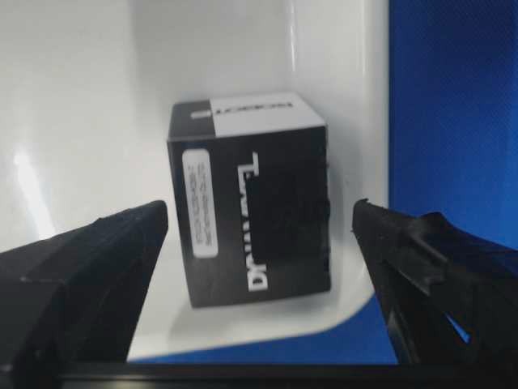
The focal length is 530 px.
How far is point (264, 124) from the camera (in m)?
0.146
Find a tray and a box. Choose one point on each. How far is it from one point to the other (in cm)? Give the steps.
Tray: pixel (82, 121), depth ≈ 19.8 cm
Box: pixel (252, 203), depth ≈ 14.7 cm
Offset across the image ≈ 7.1 cm
Depth offset = 19.8 − 14.7 = 5.1 cm
Total distance = √(offset across the image² + depth offset²) = √(7.1² + 5.1²) = 8.7 cm
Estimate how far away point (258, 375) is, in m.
0.074
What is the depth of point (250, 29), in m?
0.191
